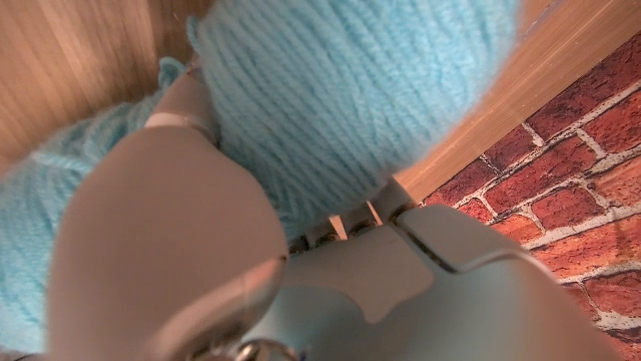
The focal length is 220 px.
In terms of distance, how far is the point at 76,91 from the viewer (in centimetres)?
12.0

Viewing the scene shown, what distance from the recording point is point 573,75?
354 mm

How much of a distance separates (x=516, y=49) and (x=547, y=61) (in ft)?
0.309

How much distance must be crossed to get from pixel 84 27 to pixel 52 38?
14 millimetres

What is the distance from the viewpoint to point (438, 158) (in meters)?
0.422

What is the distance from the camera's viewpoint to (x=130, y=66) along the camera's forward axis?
121 millimetres

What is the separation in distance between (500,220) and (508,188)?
0.231 feet

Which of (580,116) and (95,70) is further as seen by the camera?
(580,116)

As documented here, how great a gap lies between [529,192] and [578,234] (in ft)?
0.306

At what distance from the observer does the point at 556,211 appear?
417 mm

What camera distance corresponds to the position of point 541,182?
430 millimetres

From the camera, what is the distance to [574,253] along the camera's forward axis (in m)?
0.405

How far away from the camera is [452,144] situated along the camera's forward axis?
1.292 feet

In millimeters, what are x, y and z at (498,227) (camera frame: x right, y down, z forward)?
(417, 84, 507)

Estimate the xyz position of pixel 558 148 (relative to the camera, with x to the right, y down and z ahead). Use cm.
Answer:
(43.8, -6.3, 40.1)

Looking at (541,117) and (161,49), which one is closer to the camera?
(161,49)

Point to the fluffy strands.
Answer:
(341,100)

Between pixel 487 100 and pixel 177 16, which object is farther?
pixel 487 100
